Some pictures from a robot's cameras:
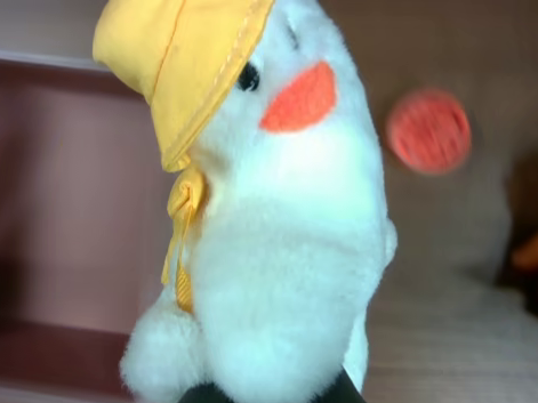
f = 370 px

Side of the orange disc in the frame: right.
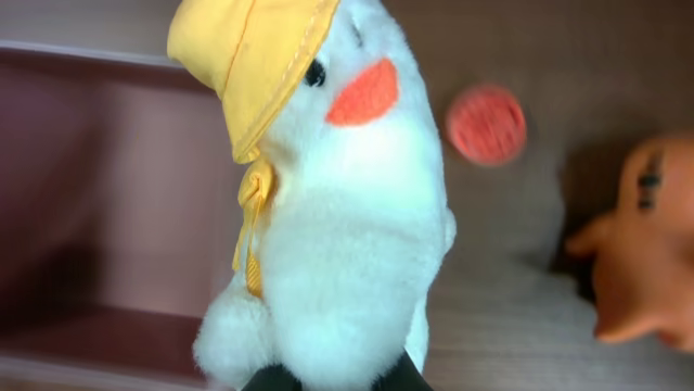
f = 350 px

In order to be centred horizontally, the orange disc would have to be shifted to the left.
